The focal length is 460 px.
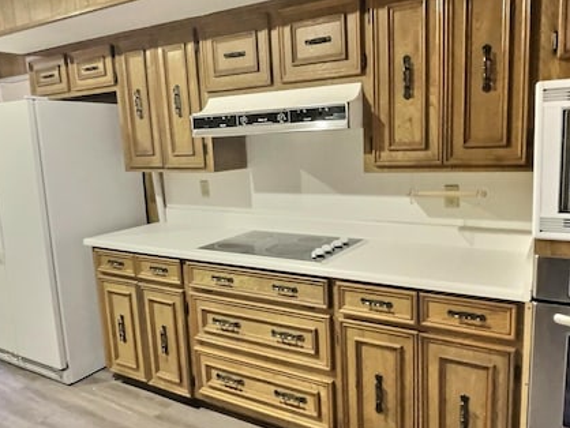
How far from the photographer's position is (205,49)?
2.58 m

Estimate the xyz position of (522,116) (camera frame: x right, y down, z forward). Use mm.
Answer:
(960, -392, 1795)

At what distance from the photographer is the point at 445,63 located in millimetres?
1920

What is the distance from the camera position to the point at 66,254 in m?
2.97

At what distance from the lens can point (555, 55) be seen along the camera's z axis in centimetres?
142

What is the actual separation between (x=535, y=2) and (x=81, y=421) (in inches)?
119

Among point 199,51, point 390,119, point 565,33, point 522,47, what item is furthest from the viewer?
point 199,51

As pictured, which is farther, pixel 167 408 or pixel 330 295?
pixel 167 408

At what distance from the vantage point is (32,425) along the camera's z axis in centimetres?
264

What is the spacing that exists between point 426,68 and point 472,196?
66cm

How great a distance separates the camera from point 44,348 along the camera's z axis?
307 cm

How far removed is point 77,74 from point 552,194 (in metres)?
2.97

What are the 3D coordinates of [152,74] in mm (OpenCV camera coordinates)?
(-795, -843, 2823)

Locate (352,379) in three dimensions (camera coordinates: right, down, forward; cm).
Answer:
(31, 75, 206)

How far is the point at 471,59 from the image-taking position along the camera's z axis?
1.87 meters

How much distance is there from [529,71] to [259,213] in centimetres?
172

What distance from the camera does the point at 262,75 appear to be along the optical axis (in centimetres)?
240

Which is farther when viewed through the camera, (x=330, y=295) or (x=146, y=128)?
(x=146, y=128)

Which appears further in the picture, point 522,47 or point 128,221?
point 128,221

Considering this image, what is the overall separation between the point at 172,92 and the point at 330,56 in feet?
3.47

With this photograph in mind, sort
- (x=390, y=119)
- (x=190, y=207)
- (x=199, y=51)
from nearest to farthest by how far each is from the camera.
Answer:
(x=390, y=119), (x=199, y=51), (x=190, y=207)

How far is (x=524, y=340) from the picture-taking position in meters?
1.61

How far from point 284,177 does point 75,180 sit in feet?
4.39
